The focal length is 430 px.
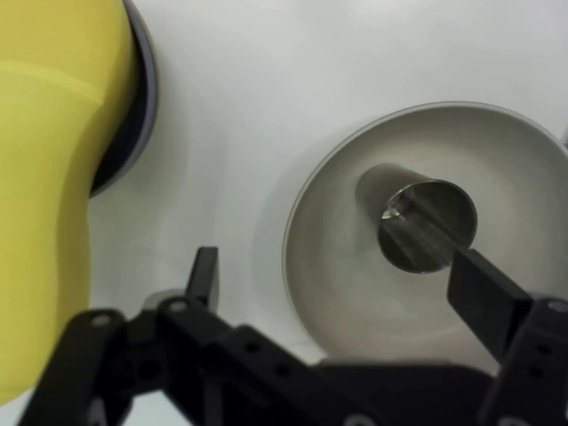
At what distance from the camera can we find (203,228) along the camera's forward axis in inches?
13.84

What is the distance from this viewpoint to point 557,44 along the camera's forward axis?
0.326 m

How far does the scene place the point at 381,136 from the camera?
31.2 centimetres

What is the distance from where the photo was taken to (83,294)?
0.231 metres

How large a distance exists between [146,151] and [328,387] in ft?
0.949

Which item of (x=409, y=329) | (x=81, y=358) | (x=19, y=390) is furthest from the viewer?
(x=409, y=329)

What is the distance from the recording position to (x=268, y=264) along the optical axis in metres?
0.364

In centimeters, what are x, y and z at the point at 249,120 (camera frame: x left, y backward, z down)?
(2.7, -32.9, -7.0)

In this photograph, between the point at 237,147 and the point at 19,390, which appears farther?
the point at 237,147

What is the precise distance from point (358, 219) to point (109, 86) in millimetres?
212

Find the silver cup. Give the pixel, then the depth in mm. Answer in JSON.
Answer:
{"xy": [414, 217], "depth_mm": 268}

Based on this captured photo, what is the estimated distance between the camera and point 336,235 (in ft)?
1.135

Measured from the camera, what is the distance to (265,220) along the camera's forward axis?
353 millimetres

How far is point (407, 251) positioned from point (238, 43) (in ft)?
0.612

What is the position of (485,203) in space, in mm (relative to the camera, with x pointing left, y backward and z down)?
(-156, -350, -8)

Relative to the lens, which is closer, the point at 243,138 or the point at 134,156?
the point at 134,156

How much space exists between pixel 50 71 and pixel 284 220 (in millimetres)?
207

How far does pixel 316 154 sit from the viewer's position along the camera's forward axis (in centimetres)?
33.9
